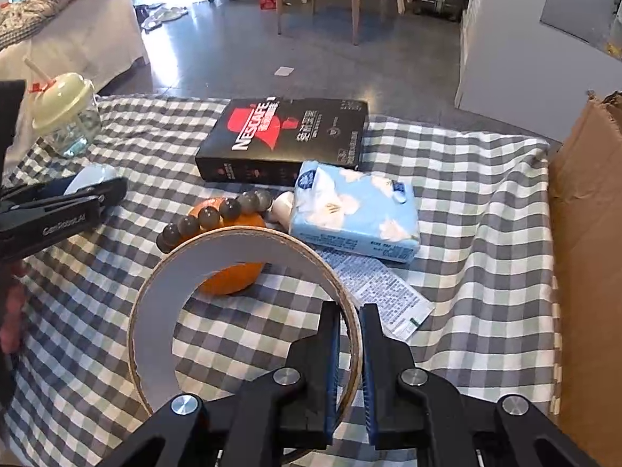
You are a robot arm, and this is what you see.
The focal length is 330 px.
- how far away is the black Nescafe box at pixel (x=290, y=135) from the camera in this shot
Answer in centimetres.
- 23 cm
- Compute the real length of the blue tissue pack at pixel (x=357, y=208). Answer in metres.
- 0.07 m
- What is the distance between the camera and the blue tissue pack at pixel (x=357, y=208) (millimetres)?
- 187 mm
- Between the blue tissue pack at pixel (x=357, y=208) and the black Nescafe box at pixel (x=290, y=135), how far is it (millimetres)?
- 84 mm
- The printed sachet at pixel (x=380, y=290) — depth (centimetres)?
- 19 cm
